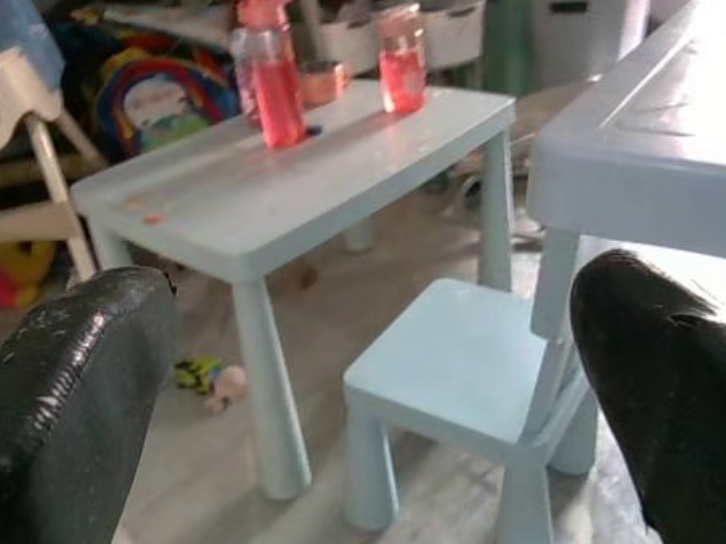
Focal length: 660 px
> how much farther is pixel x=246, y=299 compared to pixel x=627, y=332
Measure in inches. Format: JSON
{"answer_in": 32.5}
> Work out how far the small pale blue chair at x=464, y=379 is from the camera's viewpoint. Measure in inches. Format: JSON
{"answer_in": 34.2}
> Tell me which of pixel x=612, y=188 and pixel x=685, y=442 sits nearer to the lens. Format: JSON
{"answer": "pixel x=685, y=442"}
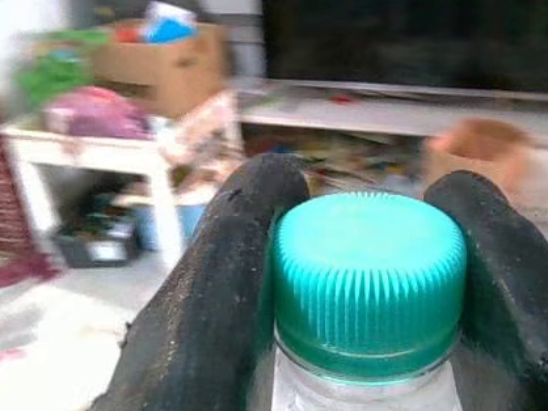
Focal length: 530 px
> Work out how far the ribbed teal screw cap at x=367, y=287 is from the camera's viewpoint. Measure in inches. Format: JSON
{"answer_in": 2.7}
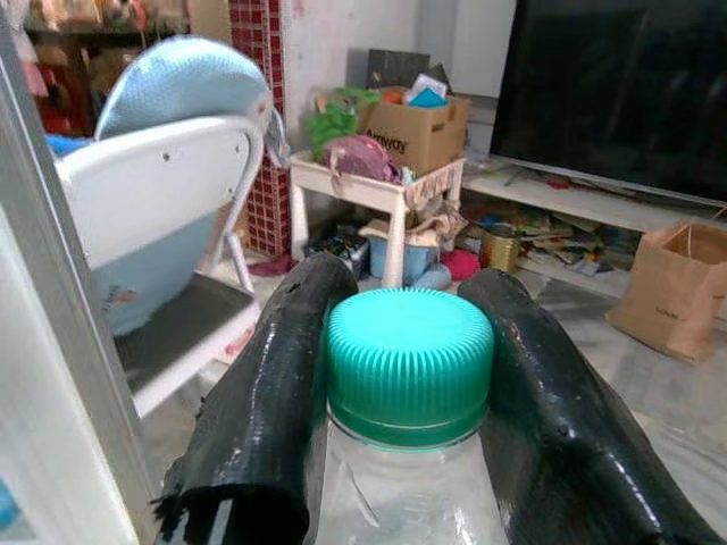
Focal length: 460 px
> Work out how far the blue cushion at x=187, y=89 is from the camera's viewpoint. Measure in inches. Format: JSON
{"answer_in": 23.2}
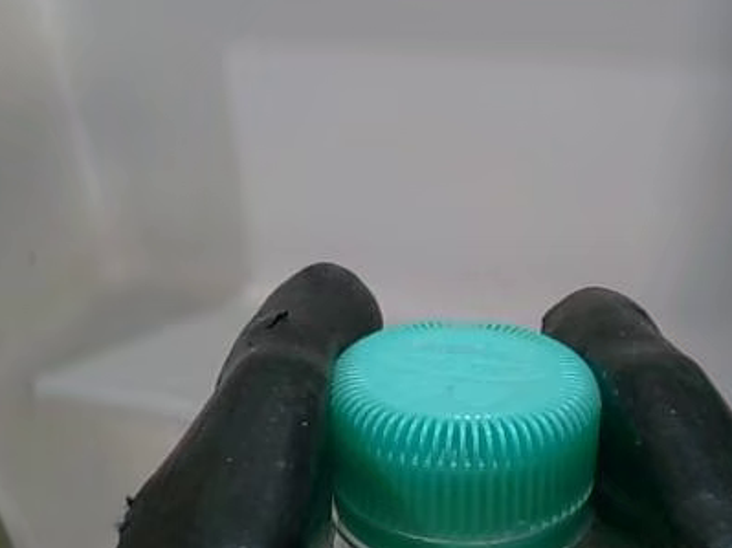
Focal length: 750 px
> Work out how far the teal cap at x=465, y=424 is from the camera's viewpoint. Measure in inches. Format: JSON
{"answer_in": 2.7}
